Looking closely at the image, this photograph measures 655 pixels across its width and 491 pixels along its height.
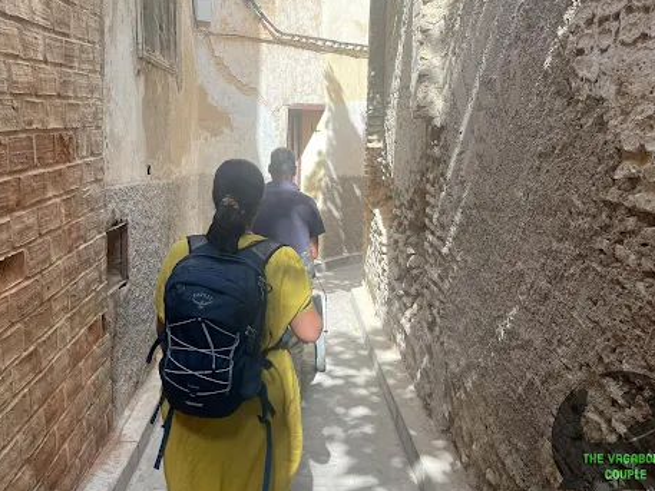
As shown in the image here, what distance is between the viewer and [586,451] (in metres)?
2.07

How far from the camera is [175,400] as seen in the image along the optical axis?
203cm

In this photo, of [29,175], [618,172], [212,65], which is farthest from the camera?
[212,65]

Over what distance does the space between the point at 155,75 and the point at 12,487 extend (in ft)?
11.1

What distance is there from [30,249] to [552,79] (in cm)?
204

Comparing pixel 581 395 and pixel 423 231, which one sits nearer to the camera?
pixel 581 395

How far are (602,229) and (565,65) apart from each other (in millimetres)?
630

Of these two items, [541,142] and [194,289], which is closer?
[194,289]

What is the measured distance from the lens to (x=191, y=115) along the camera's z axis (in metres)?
7.02

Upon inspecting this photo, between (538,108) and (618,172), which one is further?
(538,108)

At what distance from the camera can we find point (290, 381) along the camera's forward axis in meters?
2.35

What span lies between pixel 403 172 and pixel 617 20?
350 centimetres

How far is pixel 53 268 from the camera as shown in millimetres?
2464

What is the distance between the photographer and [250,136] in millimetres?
10293

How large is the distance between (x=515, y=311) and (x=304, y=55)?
9198 mm

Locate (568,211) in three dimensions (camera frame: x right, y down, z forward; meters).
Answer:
(0.83, -0.12, 2.16)

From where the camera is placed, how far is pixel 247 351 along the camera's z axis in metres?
2.04

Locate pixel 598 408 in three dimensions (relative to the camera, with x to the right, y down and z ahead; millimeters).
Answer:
(846, 510, 1998)

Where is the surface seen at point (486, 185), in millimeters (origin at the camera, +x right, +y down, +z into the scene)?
(762, -292, 2987)

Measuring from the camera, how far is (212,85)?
32.1 ft

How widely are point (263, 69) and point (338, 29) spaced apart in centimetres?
231

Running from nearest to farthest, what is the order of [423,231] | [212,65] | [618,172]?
[618,172] → [423,231] → [212,65]

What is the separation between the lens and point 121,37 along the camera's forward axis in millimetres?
3551
